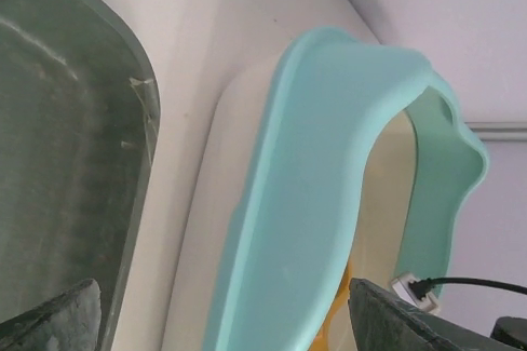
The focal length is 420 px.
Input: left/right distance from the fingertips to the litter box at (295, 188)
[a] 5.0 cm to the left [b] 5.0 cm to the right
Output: b
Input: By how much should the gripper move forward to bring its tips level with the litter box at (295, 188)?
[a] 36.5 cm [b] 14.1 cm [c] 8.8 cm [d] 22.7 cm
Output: b
